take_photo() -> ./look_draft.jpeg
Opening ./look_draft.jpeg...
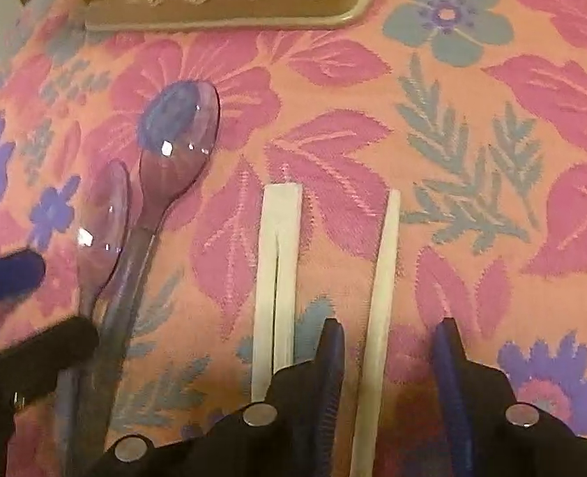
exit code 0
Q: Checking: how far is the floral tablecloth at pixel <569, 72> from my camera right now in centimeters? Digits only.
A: 14.5
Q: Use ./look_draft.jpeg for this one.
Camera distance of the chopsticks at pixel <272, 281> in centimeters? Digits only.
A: 14.0
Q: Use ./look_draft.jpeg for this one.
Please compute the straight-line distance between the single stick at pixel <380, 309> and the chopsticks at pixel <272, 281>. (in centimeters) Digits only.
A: 3.6
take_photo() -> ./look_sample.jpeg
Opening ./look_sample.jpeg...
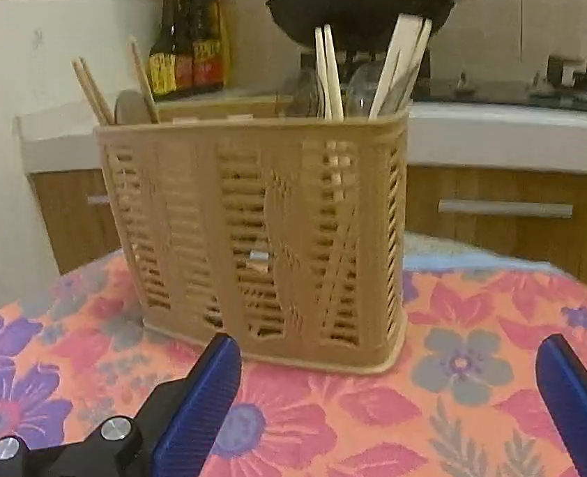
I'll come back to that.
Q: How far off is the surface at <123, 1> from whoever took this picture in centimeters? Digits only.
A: 76.1
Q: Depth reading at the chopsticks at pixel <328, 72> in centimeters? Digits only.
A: 24.2
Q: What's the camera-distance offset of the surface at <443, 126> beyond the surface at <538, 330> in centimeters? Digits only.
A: 13.8
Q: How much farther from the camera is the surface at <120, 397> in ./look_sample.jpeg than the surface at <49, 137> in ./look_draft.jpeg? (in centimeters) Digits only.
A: 3.7
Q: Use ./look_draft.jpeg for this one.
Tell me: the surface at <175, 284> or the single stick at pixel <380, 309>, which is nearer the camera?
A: single stick at pixel <380, 309>
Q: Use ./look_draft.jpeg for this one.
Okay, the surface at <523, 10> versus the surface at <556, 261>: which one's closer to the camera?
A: surface at <556, 261>
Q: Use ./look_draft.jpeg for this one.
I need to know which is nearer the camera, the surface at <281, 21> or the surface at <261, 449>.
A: surface at <261, 449>
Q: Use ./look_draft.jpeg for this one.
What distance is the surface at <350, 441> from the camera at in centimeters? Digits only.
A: 11.9
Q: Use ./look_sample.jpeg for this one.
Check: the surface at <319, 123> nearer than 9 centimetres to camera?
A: no
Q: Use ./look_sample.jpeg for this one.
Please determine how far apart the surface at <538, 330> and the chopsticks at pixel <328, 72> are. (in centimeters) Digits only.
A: 21.5
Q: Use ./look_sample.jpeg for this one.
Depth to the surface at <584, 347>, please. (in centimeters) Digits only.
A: 22.0
